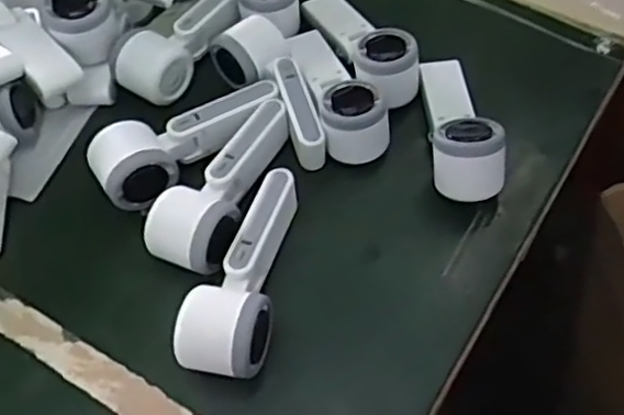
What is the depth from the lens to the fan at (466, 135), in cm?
60.5
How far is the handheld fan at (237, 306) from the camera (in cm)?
51.9
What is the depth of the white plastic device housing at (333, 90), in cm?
62.9
